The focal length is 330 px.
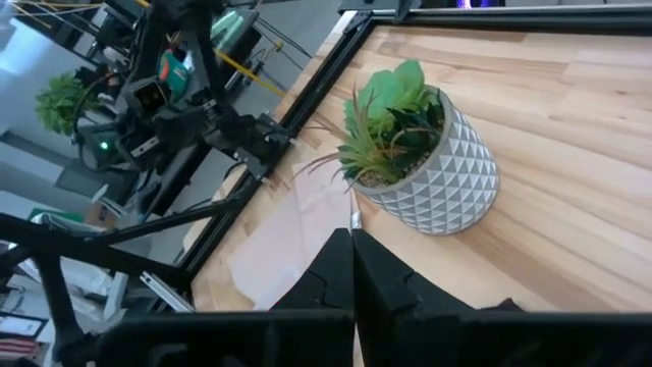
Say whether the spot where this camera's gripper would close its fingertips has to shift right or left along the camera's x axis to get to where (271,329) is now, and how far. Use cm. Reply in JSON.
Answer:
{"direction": "left", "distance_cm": 1.6}

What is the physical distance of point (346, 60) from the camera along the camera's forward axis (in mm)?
727

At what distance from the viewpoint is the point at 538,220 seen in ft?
1.063

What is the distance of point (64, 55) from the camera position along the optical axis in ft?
11.869

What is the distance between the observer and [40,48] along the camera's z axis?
352.2cm

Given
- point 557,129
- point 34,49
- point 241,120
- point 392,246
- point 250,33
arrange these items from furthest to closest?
point 34,49
point 250,33
point 241,120
point 392,246
point 557,129

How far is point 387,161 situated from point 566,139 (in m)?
0.197

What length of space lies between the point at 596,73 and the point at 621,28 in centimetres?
5.3

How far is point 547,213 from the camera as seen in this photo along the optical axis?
1.054ft

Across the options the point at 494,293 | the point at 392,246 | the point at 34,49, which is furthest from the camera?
the point at 34,49

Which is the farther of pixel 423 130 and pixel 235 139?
pixel 235 139

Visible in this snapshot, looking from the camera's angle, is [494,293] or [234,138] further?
[234,138]

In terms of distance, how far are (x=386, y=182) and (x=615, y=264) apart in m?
0.198

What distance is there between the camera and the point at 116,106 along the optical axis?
51.0 centimetres

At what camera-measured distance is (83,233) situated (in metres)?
0.632

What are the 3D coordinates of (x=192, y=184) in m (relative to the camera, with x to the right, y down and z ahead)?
(-0.426, -0.012, 1.079)

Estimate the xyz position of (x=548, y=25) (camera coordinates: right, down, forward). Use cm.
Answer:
(28.1, -20.1, 41.0)

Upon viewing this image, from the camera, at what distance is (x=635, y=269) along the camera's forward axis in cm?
26.1

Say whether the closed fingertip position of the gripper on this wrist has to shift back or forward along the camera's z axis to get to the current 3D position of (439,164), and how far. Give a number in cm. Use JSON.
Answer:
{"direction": "forward", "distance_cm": 18.7}

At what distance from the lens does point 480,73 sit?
45.9cm

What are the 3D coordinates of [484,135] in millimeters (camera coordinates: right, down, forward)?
(200, -65, 409)

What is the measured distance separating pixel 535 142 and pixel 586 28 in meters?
0.149

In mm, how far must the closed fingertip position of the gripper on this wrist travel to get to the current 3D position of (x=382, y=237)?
349

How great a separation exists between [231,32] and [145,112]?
587mm

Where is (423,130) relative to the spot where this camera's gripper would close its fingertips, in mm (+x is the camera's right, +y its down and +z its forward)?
(78, -68, 183)

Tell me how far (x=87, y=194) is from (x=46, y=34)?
180.0 cm

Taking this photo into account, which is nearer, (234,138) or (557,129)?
(557,129)
